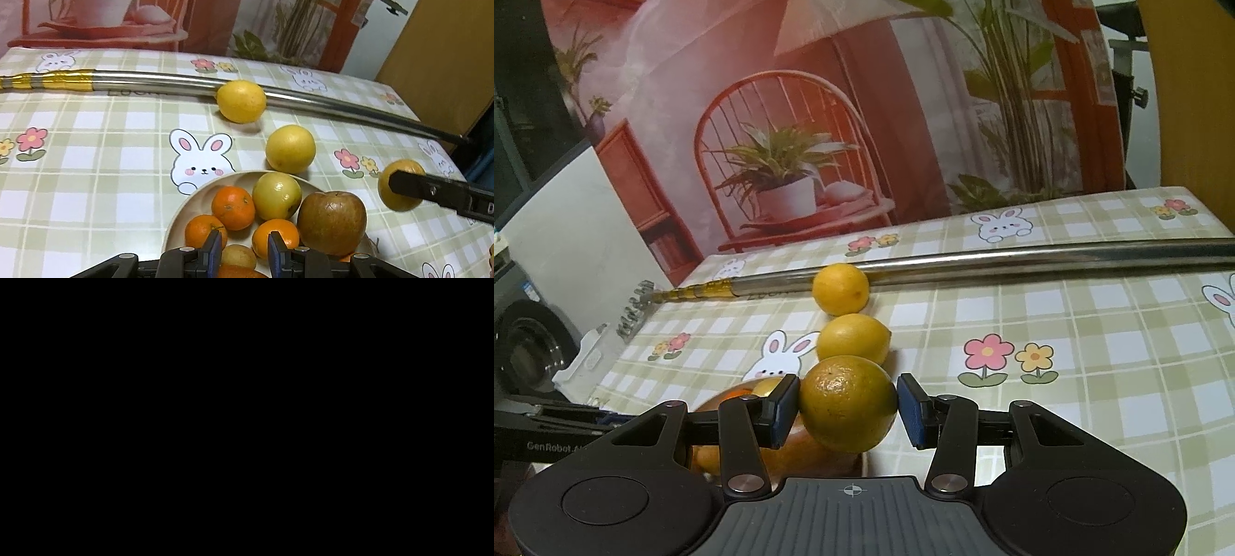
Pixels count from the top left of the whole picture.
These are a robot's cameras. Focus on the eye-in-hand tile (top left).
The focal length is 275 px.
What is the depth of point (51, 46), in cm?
48.3
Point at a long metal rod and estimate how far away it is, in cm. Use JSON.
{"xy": [160, 81], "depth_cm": 33.2}
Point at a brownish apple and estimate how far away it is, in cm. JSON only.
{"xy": [331, 223], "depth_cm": 21.2}
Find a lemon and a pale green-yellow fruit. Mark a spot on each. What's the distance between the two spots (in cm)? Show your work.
Lemon: pixel (290, 148), depth ≈ 27.7 cm
Pale green-yellow fruit: pixel (276, 196), depth ≈ 23.0 cm
Gap in the image plane ≈ 4.9 cm
Depth gap = 27.7 - 23.0 = 4.7 cm
Total distance = sqrt(gap in the image plane^2 + depth gap^2) = sqrt(4.9^2 + 4.7^2) = 6.8 cm
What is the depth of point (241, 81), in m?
0.33
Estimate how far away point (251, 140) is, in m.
0.34
